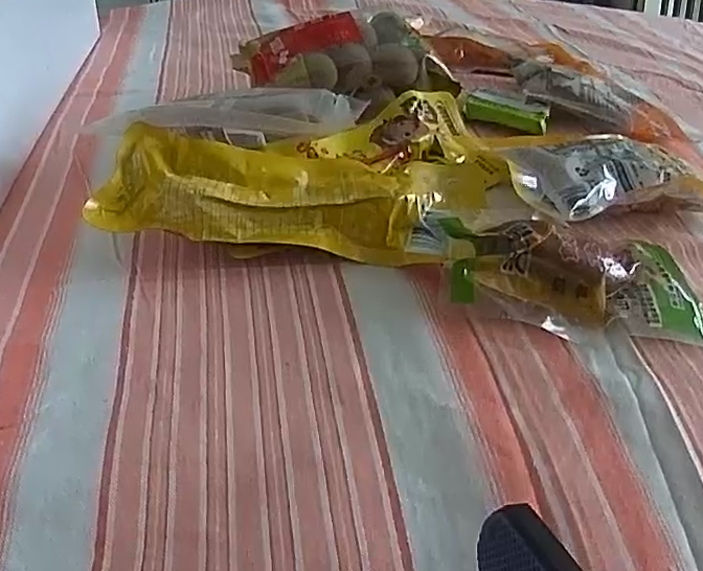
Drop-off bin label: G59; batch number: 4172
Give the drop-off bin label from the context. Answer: G59
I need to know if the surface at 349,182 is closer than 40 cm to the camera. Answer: Yes.
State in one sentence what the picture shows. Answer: The picture shows a group of colourful plastic packets lying on a striped cloth.
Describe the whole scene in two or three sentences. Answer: Several plastic packets, including a long yellow one, a clear one with a red label holding round items, and a brown one with green edges, lie grouped on a striped cloth. The cloth has pink, red and pale grey stripes, and much of it nearer the camera is bare. A dark tip, probably part of the gripper, pokes in at the bottom edge.
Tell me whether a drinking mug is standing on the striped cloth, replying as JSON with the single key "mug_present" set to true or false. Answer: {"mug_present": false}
